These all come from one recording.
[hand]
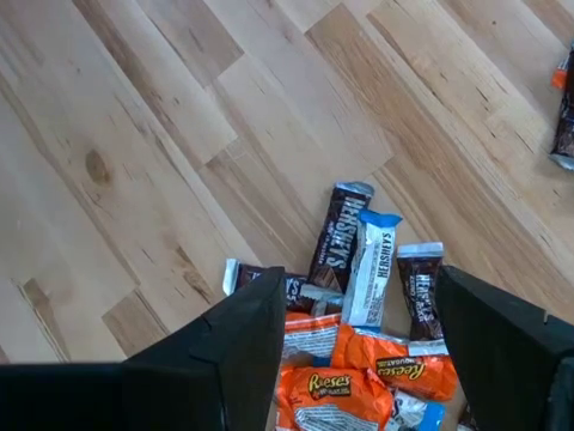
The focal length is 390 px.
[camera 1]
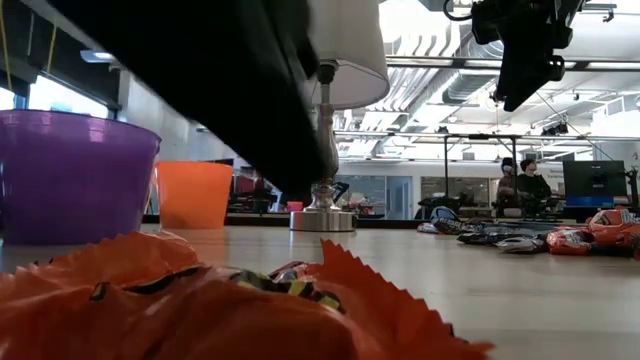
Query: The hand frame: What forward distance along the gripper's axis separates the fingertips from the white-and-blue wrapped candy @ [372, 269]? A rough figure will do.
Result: 14 cm
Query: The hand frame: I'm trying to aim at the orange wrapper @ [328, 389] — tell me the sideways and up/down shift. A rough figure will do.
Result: Left by 1 cm, then down by 14 cm
